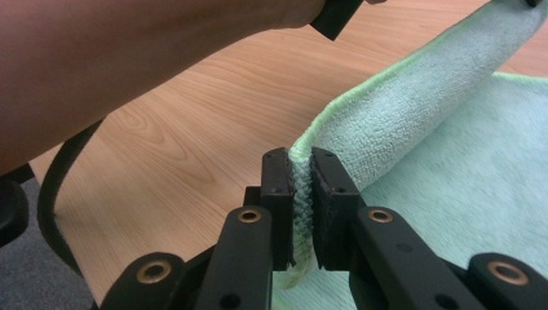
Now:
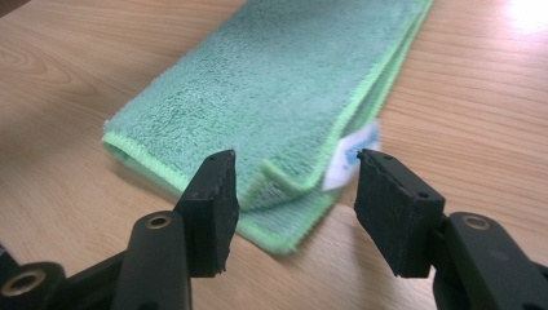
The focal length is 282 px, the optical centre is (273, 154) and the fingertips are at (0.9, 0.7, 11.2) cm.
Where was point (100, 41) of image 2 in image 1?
[214, 117]
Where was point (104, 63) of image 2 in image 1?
[219, 145]
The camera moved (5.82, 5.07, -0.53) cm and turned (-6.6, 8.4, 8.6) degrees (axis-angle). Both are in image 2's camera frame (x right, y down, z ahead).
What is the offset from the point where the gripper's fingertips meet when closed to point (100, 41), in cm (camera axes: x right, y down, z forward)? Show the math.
Match in image 1: (214, 117)
Lens distortion: small
Corrected for the turn = (214, 117) rotated by (6.6, -8.4, -8.6) degrees = (160, 94)
Disparity in x = 160 − 100 = 60 px
Pixels from centre = 160 − 273 = -113 px
Depth = (focal length × move right − pixels from centre × move ahead) ÷ disparity = (282 × 5.82 − (-113) × (-0.53)) ÷ 60 = (1641.24 − 59.89) ÷ 60 = 1581.35 ÷ 60 = 26.4 cm
Right of the camera ≈ -16.5 cm
Down from the camera ≈ -10.6 cm
Offset = (right, down, depth) − fingertips = (-16.5, -10.6, 26.4) − (0.9, 0.7, 11.2) = (-17.4, -11.3, 15.2) cm
Would closing now pinch that exact spot? no
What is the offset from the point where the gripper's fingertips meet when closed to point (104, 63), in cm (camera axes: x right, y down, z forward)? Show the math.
Match in image 1: (219, 145)
Lens distortion: small
Corrected for the turn = (219, 145) rotated by (6.6, -8.4, -8.6) degrees = (171, 123)
Disparity in x = 171 − 104 = 67 px
Pixels from centre = 171 − 273 = -102 px
Depth = (focal length × move right − pixels from centre × move ahead) ÷ disparity = (282 × 5.82 − (-102) × (-0.53)) ÷ 67 = (1641.24 − 54.06) ÷ 67 = 1587.18 ÷ 67 = 23.7 cm
Right of the camera ≈ -14.4 cm
Down from the camera ≈ -7.7 cm
Offset = (right, down, depth) − fingertips = (-14.4, -7.7, 23.7) − (0.9, 0.7, 11.2) = (-15.3, -8.4, 12.5) cm
Would closing now pinch that exact spot? no
